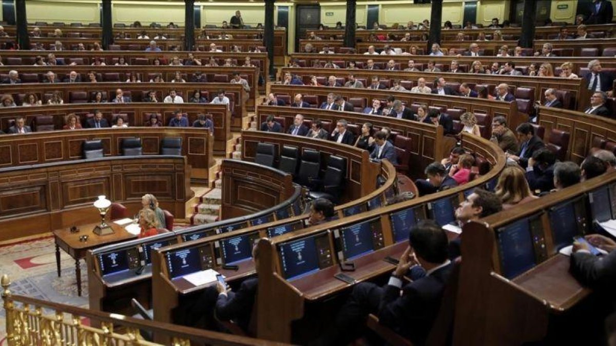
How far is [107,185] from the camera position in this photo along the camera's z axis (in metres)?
8.24

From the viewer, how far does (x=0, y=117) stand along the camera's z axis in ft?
30.0

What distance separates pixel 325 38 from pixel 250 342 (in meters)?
16.7

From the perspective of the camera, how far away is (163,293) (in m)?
3.65

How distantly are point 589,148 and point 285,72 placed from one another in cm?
739

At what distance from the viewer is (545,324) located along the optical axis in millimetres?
2088

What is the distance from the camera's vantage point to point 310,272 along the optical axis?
3236 millimetres

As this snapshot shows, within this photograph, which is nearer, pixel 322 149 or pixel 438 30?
pixel 322 149

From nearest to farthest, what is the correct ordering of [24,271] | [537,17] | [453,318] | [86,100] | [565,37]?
[453,318] < [24,271] < [86,100] < [565,37] < [537,17]

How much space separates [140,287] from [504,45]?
1100cm

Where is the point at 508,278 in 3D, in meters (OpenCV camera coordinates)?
(0.85, 0.45, 2.46)

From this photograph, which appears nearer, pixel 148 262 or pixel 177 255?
pixel 177 255

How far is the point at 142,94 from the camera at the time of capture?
11.1m

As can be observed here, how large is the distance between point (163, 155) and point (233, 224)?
3.81m

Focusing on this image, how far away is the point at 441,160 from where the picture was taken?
7.50 m

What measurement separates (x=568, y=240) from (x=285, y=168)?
5551mm

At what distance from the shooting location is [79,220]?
7.98 m

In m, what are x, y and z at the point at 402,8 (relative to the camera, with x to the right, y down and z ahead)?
(3.22, -5.64, 19.95)

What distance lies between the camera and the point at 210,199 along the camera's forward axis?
28.6ft

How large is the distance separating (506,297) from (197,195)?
724 cm

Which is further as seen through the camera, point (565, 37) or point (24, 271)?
point (565, 37)

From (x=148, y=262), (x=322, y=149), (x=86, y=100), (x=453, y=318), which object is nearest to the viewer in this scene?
(x=453, y=318)

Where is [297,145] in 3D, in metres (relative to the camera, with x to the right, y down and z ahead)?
(-0.15, -0.39, 8.37)
